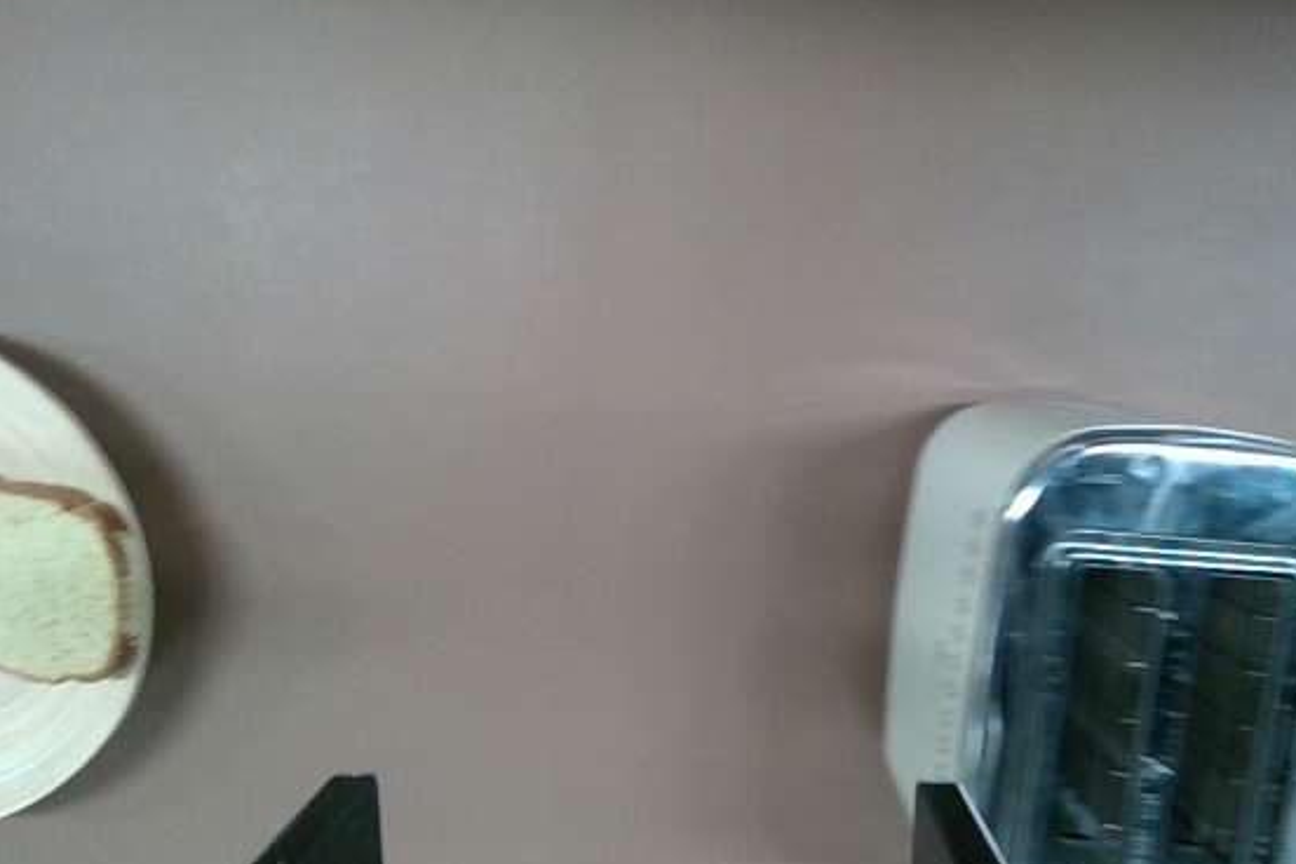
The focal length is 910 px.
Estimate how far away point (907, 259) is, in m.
0.523
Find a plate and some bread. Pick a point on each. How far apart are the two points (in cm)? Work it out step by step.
Plate: pixel (29, 736), depth ≈ 53.4 cm
Bread: pixel (43, 609), depth ≈ 49.7 cm
Gap across the image ≈ 8.9 cm
Depth gap = 53.4 − 49.7 = 3.7 cm
Straight-line distance = √(gap across the image² + depth gap²) = √(8.9² + 3.7²) = 9.6 cm
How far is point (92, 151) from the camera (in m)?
0.509
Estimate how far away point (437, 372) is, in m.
0.529
